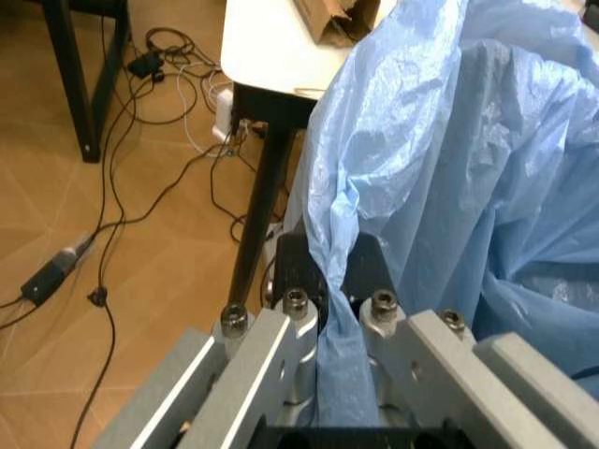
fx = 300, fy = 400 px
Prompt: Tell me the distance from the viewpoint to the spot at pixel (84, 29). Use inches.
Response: The camera is 59.3 inches from the spot at pixel (84, 29).

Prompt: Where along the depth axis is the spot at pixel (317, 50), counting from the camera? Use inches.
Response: About 16.7 inches from the camera.

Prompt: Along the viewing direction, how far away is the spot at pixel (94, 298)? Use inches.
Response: Its depth is about 36.2 inches.

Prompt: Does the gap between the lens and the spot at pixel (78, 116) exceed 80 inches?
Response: nope

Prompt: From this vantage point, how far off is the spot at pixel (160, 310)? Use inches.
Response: Its depth is about 37.3 inches.

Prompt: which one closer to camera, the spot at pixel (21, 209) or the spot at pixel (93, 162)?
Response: The spot at pixel (21, 209), it seems.

